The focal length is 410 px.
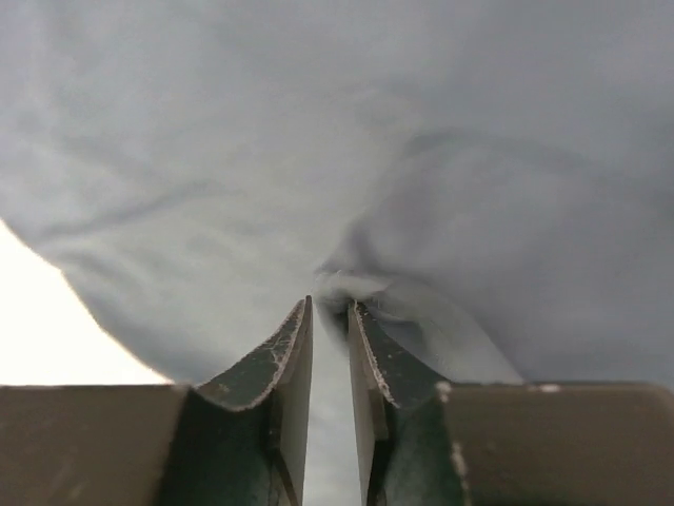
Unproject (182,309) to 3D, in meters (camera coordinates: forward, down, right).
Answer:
(0.247, 0.033, -0.092)

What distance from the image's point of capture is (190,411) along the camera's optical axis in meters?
0.038

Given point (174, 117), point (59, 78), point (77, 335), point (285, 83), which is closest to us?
point (285, 83)

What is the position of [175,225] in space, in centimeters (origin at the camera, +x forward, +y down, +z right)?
(23.6, -1.7, -9.2)

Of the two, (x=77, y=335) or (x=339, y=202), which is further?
(x=77, y=335)

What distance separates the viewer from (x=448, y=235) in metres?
0.184

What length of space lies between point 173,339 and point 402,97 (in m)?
0.194

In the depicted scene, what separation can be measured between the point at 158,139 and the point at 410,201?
144mm

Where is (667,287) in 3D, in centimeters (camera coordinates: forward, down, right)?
(16.0, 1.3, 13.0)

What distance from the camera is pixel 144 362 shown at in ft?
0.879

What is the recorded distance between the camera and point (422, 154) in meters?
0.180

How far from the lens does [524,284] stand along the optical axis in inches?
6.98

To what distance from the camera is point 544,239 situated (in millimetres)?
171

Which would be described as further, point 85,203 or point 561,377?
point 85,203

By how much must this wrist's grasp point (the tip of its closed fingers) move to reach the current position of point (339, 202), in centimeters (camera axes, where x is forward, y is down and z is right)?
(4.9, -4.5, 0.4)

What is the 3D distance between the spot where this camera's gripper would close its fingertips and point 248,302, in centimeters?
9.3

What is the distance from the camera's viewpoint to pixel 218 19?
0.200 metres

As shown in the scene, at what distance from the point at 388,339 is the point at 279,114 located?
0.136 metres

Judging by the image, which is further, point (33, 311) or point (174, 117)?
point (33, 311)

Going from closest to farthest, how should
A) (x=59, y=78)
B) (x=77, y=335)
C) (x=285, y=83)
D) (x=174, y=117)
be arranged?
(x=285, y=83), (x=174, y=117), (x=59, y=78), (x=77, y=335)

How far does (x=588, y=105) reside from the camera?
0.156 m

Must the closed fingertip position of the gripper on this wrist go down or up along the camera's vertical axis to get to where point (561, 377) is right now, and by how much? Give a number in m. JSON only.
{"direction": "down", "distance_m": 0.034}

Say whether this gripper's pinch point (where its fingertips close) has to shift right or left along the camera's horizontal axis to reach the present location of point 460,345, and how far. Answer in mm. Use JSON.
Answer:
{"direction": "right", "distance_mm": 59}

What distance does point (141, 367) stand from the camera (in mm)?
270

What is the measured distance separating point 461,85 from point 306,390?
134 millimetres

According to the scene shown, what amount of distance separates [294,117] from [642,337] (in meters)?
0.179

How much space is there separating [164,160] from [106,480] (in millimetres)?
224
